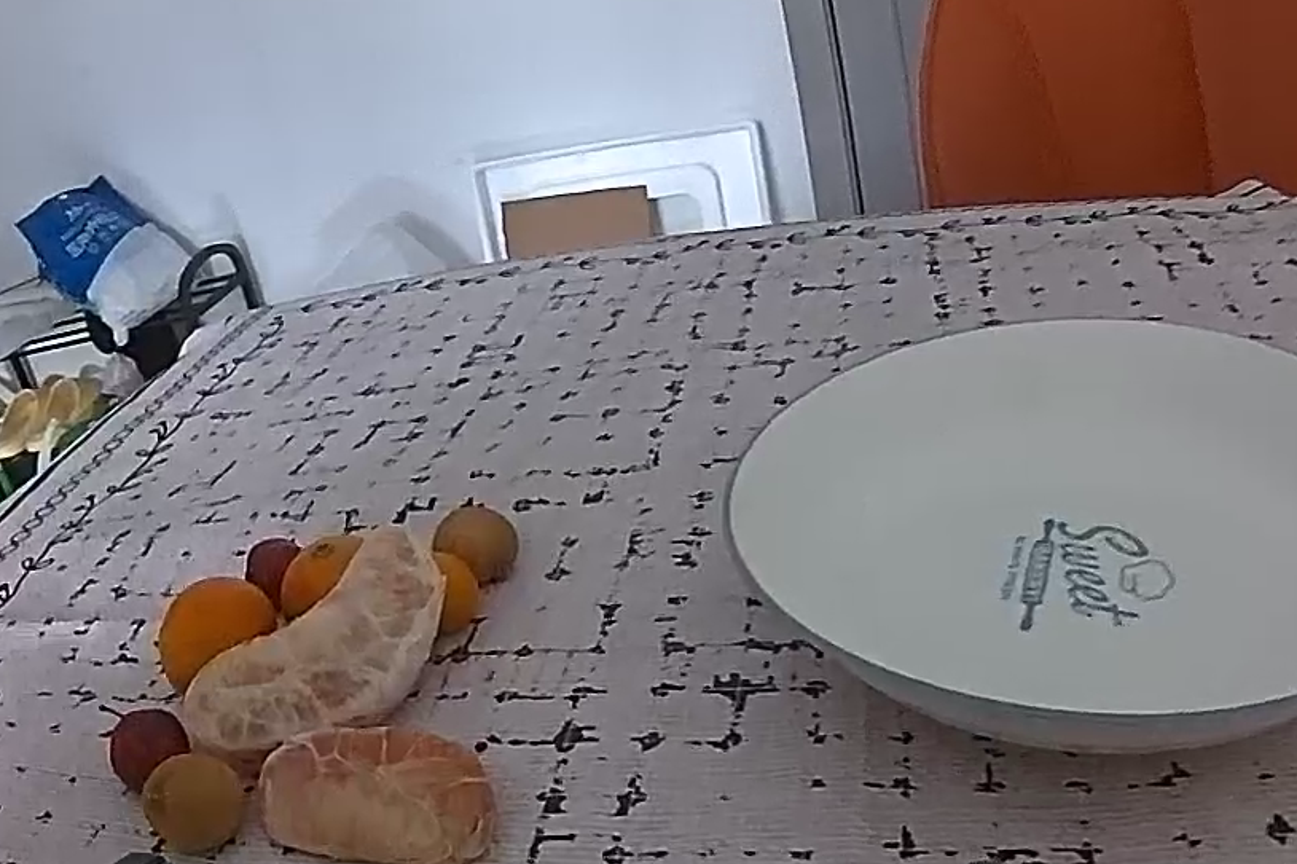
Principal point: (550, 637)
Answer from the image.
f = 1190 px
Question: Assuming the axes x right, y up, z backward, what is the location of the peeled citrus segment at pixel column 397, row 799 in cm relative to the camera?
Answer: (-3.9, -5.2, -28.4)

